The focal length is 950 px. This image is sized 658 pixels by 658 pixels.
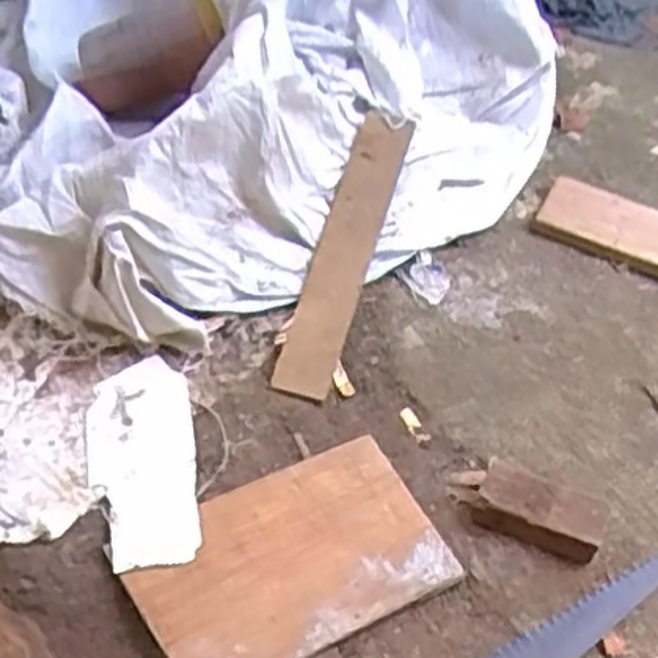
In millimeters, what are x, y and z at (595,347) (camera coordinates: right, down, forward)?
(294, 21, 1047)

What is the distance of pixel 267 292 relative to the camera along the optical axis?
1045mm

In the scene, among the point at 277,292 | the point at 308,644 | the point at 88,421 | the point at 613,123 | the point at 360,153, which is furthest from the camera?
the point at 613,123

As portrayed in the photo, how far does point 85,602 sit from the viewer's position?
80.4 cm

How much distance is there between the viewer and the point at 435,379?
100.0 cm

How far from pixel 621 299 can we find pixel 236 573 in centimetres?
56.9

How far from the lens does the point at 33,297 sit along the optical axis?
3.208 feet

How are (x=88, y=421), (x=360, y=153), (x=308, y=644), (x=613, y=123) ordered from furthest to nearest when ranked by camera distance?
(x=613, y=123) > (x=360, y=153) > (x=88, y=421) > (x=308, y=644)

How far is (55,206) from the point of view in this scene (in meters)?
0.954

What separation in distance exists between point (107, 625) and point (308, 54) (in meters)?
0.808

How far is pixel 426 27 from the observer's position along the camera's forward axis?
4.369ft

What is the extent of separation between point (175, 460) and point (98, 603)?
0.152 meters

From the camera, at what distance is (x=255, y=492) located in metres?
0.871

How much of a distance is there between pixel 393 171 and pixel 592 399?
15.29 inches

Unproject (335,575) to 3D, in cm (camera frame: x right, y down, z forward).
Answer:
(0.5, 21.4, 81.3)

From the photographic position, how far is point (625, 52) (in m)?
1.552

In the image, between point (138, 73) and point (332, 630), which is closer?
point (332, 630)

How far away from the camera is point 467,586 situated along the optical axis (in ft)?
2.727

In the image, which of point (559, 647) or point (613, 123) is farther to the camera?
point (613, 123)

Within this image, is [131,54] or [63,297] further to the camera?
[131,54]

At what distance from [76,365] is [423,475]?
0.370 m

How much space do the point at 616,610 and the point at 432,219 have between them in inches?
20.57

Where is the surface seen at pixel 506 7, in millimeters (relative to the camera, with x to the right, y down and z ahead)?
(239, -432, 1308)
